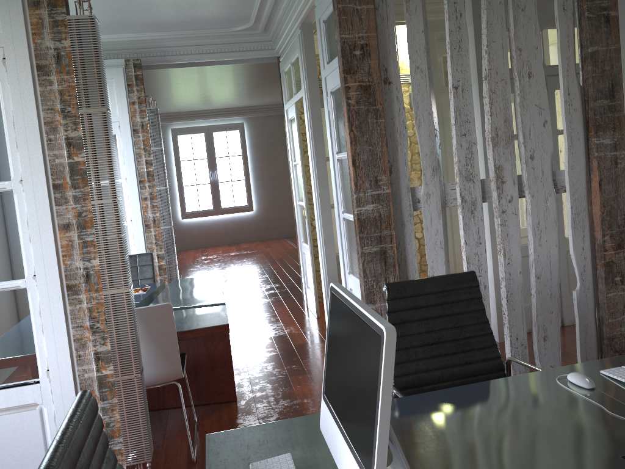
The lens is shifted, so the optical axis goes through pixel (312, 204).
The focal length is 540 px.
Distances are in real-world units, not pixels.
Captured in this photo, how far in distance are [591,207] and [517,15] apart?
1057 mm

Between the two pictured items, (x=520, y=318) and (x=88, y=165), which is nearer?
(x=88, y=165)

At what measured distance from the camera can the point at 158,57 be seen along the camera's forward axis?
5623 millimetres

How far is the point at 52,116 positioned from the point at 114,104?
3177 mm

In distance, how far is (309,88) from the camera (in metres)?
4.74

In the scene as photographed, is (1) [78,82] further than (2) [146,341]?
No

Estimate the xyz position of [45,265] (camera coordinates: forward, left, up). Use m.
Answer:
(2.36, 1.17, -0.27)

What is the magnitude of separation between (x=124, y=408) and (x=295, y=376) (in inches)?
71.1

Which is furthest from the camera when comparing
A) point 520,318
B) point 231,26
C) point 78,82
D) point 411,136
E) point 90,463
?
point 411,136

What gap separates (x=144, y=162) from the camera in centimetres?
540

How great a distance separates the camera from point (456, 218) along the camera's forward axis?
17.1 feet

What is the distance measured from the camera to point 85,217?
237 cm

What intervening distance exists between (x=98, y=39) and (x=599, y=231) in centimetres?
259

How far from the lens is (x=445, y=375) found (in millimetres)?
2217

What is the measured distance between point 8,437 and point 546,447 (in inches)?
87.2

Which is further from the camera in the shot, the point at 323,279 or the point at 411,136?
the point at 411,136

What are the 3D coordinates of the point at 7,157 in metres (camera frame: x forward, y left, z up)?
(2.33, 1.32, 0.20)

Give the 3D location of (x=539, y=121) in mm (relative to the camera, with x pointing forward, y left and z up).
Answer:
(2720, -1141, 415)

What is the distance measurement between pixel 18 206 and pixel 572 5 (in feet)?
9.20

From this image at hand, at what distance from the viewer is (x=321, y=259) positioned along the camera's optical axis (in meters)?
4.86

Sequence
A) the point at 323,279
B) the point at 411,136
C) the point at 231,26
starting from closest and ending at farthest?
the point at 323,279 → the point at 231,26 → the point at 411,136

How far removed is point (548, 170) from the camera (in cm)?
274

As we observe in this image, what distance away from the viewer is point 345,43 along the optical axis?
2465 millimetres
